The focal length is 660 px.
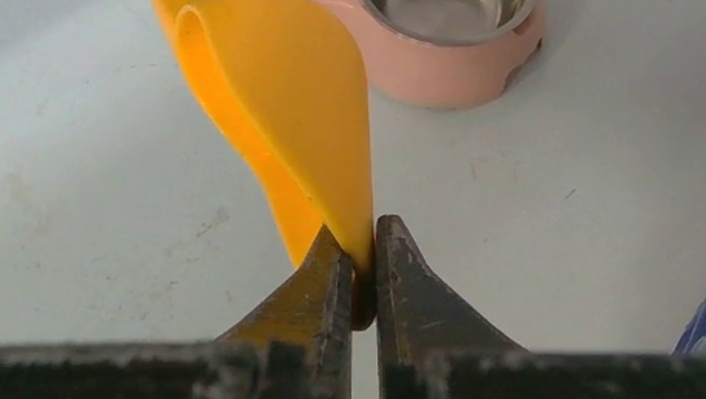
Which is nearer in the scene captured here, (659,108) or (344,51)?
(344,51)

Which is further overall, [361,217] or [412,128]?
[412,128]

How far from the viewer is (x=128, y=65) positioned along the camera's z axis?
506mm

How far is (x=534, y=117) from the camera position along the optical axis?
47.5cm

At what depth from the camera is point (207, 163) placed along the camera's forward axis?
46.5 centimetres

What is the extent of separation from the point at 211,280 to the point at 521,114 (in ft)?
0.81

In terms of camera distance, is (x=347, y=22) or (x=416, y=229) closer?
(x=416, y=229)

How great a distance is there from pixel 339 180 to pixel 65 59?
0.44 metres

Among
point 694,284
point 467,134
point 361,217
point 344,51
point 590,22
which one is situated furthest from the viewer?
point 590,22

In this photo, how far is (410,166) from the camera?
1.509ft

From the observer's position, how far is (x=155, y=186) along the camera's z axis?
0.46m

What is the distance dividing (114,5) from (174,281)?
25.3 centimetres

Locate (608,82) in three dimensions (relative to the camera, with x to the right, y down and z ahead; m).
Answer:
(0.193, -0.089, 0.488)

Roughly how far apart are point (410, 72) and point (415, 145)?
5.2cm

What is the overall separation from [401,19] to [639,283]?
25.5 centimetres

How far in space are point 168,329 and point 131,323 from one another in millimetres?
24

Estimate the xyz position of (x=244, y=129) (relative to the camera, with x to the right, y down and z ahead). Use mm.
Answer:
(-24, -16, 148)

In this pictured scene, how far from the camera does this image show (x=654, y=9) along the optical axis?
520 millimetres

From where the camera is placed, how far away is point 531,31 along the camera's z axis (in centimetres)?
46.5

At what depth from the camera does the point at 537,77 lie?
0.49 meters

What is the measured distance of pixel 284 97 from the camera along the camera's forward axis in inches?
5.78

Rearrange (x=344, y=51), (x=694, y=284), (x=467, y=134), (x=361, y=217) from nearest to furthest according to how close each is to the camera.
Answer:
(x=361, y=217), (x=344, y=51), (x=694, y=284), (x=467, y=134)

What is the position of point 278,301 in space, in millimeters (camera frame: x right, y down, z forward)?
(-11, 15, 98)
